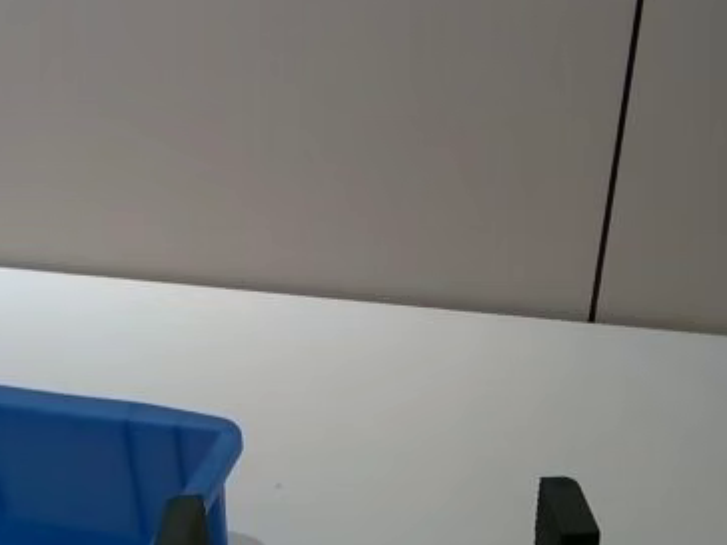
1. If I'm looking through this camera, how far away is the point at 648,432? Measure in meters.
0.447 m
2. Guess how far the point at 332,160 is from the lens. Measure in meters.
0.555 m
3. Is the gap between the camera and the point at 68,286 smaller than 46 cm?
no
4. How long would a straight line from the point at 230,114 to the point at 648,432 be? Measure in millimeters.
341 mm
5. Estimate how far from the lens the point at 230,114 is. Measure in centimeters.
55.2 cm
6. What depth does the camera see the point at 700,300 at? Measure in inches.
21.7 in
